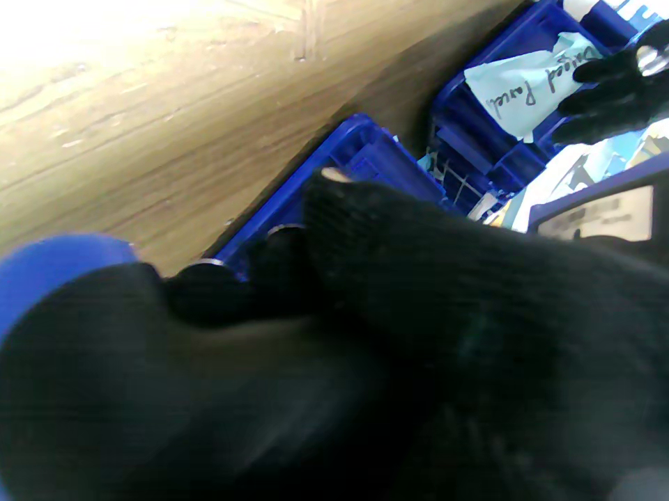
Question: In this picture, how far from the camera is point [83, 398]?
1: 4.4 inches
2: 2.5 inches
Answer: 2

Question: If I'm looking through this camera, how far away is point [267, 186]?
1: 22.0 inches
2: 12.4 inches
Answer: 2

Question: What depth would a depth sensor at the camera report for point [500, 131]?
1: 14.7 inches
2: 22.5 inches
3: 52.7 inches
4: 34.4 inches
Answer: 1

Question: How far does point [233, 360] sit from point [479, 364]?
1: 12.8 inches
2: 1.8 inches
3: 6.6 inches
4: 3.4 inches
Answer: 2

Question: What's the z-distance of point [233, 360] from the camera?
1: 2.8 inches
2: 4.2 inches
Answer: 1

